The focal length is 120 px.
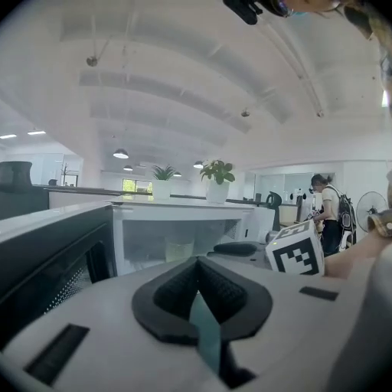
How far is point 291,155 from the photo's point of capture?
2821 millimetres

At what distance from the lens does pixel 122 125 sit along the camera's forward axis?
10.970 ft

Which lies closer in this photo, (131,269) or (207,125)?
(131,269)

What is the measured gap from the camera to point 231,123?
3.497 meters

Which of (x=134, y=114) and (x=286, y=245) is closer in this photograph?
(x=286, y=245)

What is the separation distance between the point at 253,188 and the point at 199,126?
3.337m

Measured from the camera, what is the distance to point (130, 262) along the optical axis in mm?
296

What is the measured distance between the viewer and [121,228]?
17.3 centimetres

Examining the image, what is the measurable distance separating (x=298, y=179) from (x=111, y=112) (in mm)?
6807

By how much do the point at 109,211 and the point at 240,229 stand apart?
0.989ft

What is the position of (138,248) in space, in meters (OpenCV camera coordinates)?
(-0.220, 0.199, 0.393)

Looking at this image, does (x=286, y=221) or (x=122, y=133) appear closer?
(x=286, y=221)

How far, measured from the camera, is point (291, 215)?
1.800 meters

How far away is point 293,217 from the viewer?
1822mm

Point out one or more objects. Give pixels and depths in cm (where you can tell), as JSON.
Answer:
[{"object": "person", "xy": [328, 203]}, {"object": "cup", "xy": [177, 249], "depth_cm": 26.4}]

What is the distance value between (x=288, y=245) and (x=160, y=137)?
16.560 ft

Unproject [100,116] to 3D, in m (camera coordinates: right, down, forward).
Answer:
(-3.135, -2.612, 2.730)

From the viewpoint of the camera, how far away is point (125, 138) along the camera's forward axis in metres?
4.001
